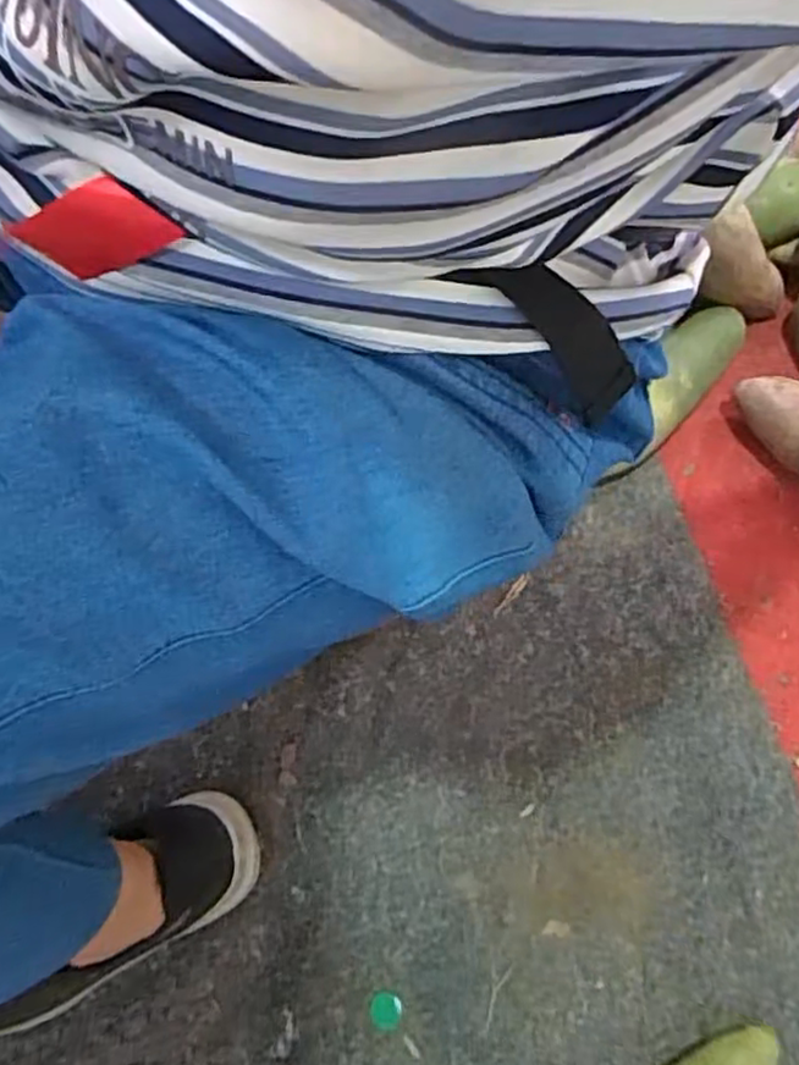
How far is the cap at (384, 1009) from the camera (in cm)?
50.8
